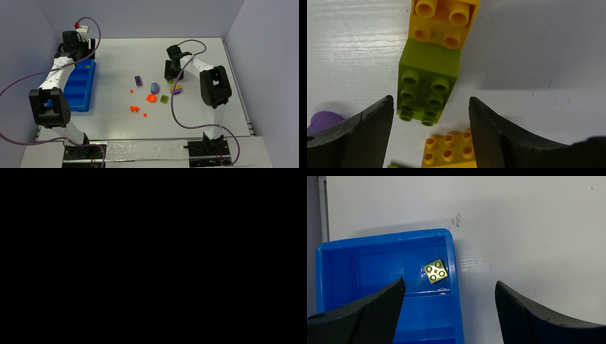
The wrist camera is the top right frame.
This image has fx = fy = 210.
Compared with the fingertips, the yellow-and-purple brick located at (452, 160) sits off to the side by 1.7 centimeters to the right.
Measured from the fingertips, the green-and-yellow brick located at (428, 81) is 3.6 centimeters away.
